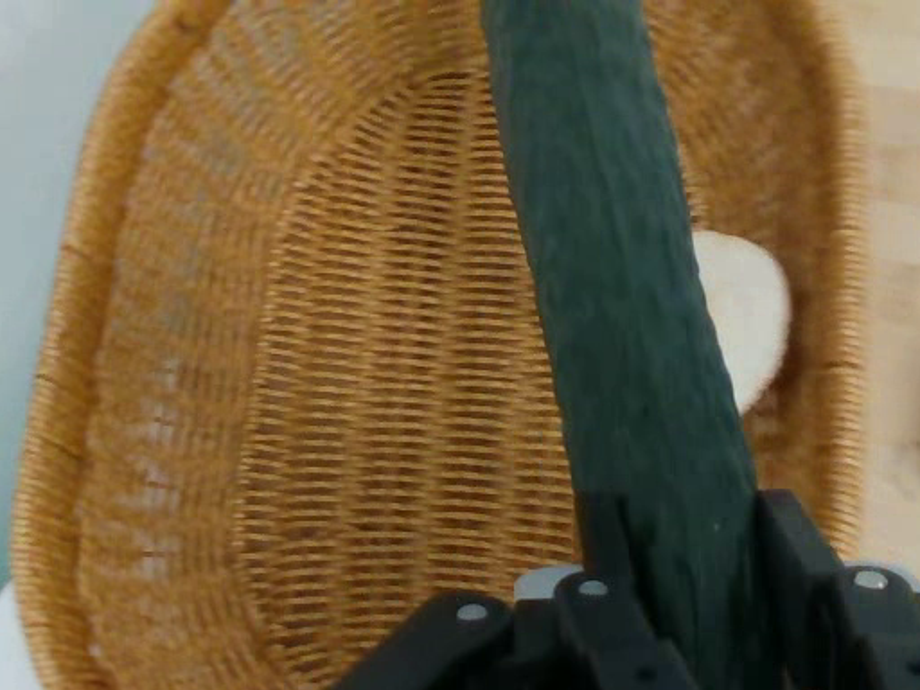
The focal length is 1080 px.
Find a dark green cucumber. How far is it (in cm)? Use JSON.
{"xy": [651, 421], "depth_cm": 18.5}
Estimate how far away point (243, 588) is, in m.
0.391
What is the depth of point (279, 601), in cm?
38.9
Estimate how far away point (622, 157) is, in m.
0.200
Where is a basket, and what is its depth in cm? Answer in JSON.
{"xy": [295, 435], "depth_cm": 40.5}
